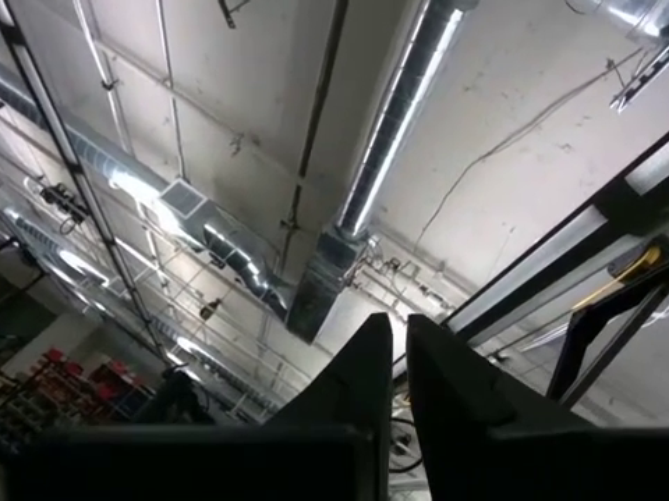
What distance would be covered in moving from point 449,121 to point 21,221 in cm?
579.1

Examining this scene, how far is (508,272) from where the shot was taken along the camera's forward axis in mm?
1789

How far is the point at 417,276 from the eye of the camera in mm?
3347

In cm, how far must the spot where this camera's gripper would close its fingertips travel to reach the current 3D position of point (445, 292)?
329.2

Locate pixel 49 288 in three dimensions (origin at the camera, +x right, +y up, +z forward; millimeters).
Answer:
(-3707, -503, 6041)

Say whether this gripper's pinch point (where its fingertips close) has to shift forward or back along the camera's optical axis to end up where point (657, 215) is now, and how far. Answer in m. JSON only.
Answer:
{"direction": "forward", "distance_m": 1.037}

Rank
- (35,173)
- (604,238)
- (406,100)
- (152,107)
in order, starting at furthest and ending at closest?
(35,173) > (152,107) > (406,100) > (604,238)

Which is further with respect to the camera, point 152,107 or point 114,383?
point 114,383

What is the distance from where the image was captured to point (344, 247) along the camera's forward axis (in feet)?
10.57

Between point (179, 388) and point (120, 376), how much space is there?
5421 millimetres

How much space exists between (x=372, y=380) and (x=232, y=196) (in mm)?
3968

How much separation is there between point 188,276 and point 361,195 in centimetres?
348.7

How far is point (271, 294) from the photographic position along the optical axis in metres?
4.33

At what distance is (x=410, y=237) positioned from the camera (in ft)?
10.19

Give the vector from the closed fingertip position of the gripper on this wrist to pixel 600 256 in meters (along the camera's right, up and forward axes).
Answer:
(0.824, 0.000, 1.266)

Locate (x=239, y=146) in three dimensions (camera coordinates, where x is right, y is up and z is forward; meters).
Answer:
(-0.698, 0.764, 3.377)

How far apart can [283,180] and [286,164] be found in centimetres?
17.7

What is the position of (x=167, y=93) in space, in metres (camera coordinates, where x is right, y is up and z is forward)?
(-1.208, 1.141, 3.357)

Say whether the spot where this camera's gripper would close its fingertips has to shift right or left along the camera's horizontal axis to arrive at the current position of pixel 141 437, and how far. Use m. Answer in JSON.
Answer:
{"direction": "left", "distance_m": 0.031}

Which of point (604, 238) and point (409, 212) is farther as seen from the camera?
point (409, 212)

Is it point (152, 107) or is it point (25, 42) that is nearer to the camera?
point (25, 42)

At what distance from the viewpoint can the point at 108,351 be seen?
6.16 m

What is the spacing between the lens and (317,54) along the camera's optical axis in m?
2.45

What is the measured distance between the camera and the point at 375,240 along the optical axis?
3339 millimetres

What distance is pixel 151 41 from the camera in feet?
10.03

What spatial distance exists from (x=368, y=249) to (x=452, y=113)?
1419 millimetres

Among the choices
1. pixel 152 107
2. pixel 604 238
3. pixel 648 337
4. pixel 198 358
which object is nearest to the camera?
pixel 604 238
